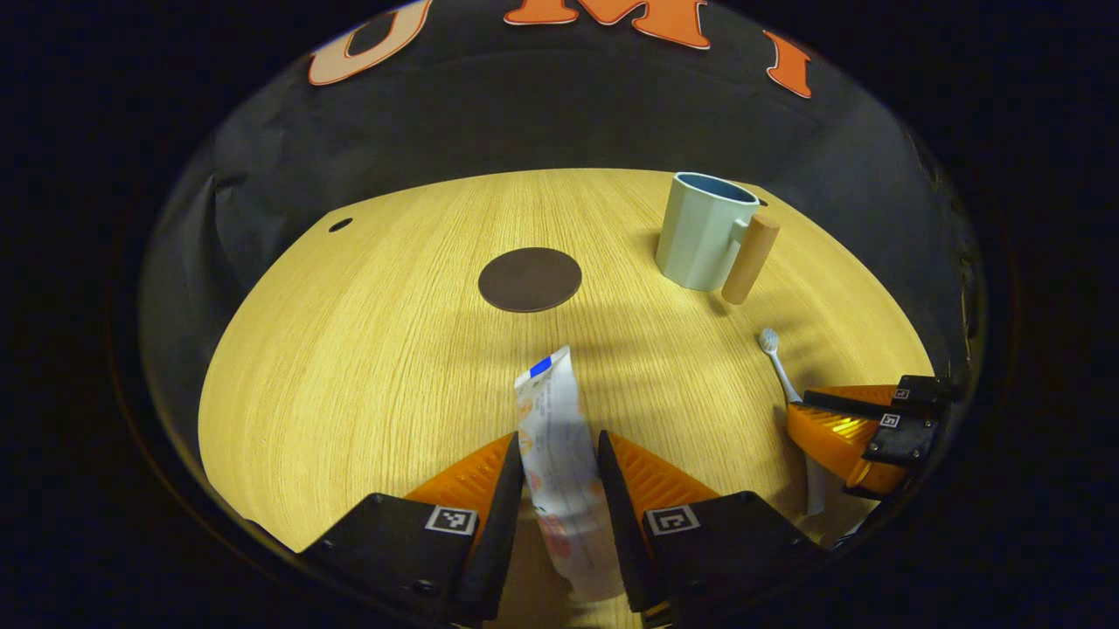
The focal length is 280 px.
Along the camera's viewing axis, the light wooden desktop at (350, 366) is 18.1 centimetres out.
The real-world width of the dark round coaster is close to 9.2 centimetres.
The straight-line distance between the dark round coaster at (530, 279) and the light wooden desktop is 17.9 centimetres.
